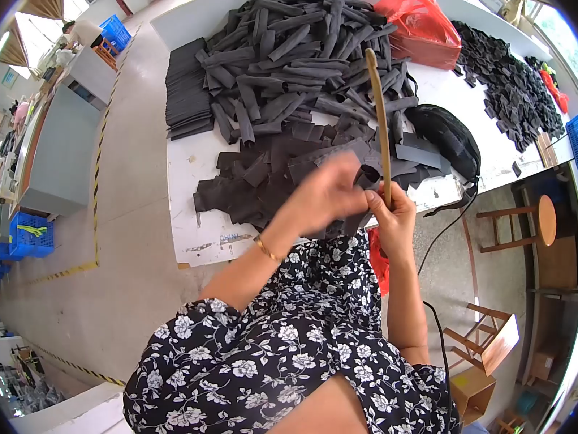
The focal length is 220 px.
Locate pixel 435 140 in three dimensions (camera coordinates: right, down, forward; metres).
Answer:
(0.421, -0.222, 0.514)

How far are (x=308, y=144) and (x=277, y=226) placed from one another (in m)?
0.260

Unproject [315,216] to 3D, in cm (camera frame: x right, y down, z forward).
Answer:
(3.6, 0.0, 30.4)

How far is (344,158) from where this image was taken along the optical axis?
0.332 metres

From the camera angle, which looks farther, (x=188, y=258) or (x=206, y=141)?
(x=206, y=141)

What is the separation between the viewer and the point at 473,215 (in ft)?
3.947

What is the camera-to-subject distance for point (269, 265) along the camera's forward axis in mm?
333

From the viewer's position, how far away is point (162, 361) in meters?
0.185

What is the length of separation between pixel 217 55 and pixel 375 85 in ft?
1.753

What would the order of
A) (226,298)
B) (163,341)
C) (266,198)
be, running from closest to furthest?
(163,341) < (226,298) < (266,198)

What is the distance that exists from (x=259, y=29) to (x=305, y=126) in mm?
325

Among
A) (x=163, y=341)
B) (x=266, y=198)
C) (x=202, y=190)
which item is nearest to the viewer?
(x=163, y=341)

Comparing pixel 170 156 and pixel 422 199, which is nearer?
pixel 422 199

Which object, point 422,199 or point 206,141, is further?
point 206,141

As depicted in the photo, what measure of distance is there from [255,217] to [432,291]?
1.265 meters

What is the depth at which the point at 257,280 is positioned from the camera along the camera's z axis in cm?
34.0

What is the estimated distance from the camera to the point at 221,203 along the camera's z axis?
0.540 m

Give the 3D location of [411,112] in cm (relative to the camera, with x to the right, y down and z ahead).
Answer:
(37.0, -31.5, 54.5)

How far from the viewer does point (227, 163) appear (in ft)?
1.851

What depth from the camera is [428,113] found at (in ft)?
1.685

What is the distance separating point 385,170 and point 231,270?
0.890 ft

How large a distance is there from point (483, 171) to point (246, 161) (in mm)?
742

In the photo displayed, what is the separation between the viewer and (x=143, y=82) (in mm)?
1825
